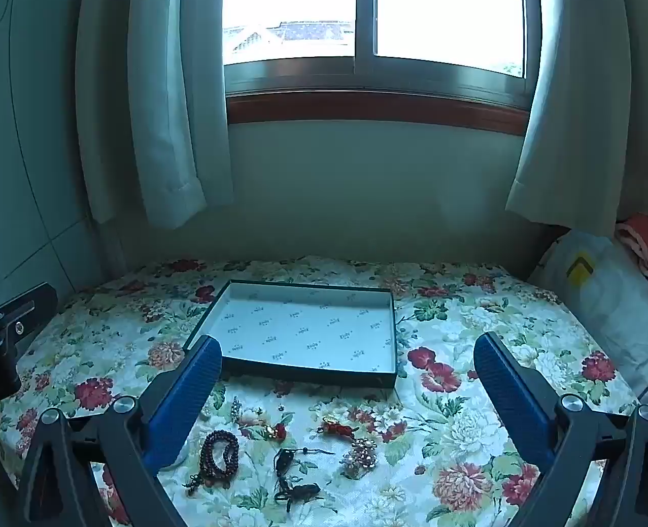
Question: Depth to the point at (x=167, y=318), please. Round it. Reply in plain English.
Answer: Somewhere near 23 inches.

Question: Depth to the point at (x=597, y=213), please. Round it. Reply in plain English.
Answer: Somewhere near 21 inches.

Question: Depth to the point at (x=188, y=147), please. Round it. Reply in plain English.
Answer: Somewhere near 24 inches.

Question: Depth to the point at (x=369, y=395), please. Round it. Reply in plain English.
Answer: Somewhere near 16 inches.

Question: Depth to the point at (x=533, y=392), please. Round it. Reply in plain English.
Answer: Somewhere near 3 inches.

